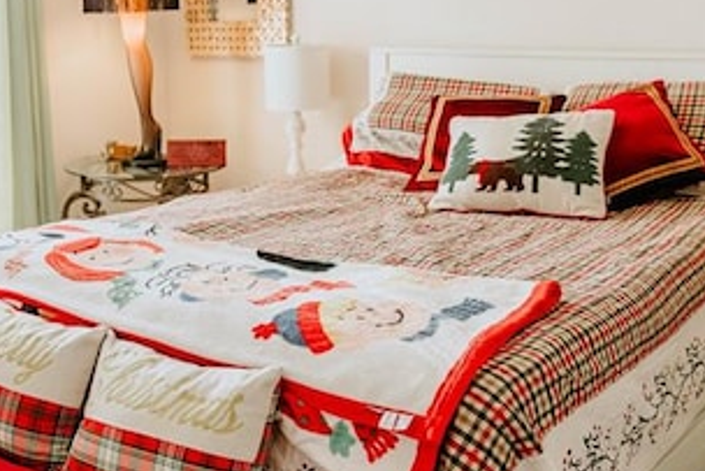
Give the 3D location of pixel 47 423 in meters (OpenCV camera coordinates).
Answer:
(-0.56, 0.35, 1.87)

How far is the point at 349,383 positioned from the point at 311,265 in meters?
0.55

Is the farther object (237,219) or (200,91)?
(200,91)

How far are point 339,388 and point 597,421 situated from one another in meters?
0.49

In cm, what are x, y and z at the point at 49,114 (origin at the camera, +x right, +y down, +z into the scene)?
(-118, -47, 395)

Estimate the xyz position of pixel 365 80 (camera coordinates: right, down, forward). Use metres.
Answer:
(0.05, -0.60, 4.04)

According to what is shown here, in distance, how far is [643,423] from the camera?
6.73 ft

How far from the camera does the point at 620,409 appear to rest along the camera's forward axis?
194 centimetres

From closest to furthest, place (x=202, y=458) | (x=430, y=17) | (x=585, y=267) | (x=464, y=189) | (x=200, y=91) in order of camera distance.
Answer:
(x=202, y=458) < (x=585, y=267) < (x=464, y=189) < (x=430, y=17) < (x=200, y=91)

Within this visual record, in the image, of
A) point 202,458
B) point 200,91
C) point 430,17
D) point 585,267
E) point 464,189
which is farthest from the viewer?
point 200,91

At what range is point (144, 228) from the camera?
8.30 feet

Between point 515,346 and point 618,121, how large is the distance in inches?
56.8

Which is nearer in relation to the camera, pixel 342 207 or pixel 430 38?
pixel 342 207

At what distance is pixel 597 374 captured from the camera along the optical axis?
6.15 feet

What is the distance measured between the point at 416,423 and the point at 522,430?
0.17 meters

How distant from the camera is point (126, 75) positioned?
442cm

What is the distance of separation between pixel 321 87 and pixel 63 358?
2213mm

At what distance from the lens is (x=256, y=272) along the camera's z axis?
211 centimetres

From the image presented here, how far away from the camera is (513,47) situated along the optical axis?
3.64 metres

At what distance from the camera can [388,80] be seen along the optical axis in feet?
12.2

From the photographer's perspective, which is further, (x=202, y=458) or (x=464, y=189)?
(x=464, y=189)

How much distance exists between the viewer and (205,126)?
14.9 feet

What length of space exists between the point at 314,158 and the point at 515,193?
60.3 inches
